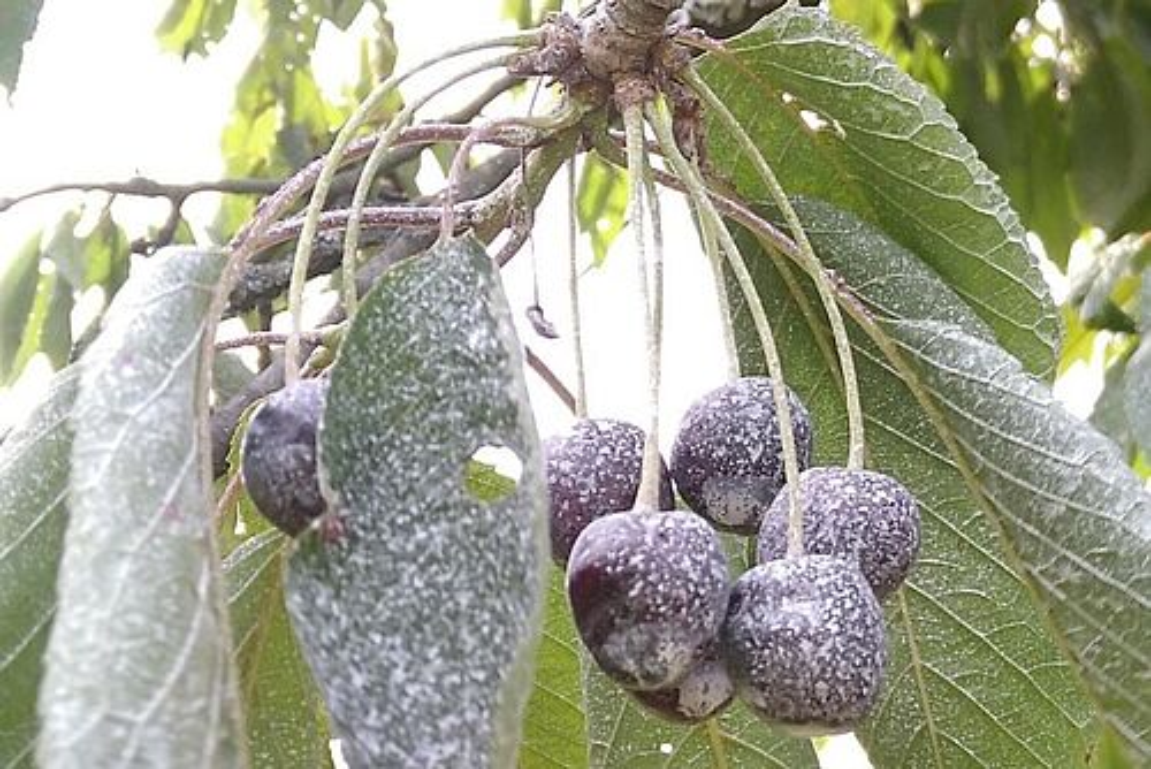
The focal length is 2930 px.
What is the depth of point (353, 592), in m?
0.321
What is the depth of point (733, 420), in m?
0.384
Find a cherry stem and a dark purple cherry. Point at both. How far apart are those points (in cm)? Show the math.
Cherry stem: at (753, 309), depth ~ 39.3 cm
Dark purple cherry: at (648, 595), depth ~ 34.6 cm
Gap in the image plane ~ 3.8 cm
Depth gap = 39.3 - 34.6 = 4.7 cm
Distance = sqrt(gap in the image plane**2 + depth gap**2) = sqrt(3.8**2 + 4.7**2) = 6.0 cm
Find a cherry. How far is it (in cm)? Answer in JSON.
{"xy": [806, 643], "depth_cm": 34.8}
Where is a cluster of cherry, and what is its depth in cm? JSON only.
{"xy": [691, 585], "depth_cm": 34.7}
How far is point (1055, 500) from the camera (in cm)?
40.6
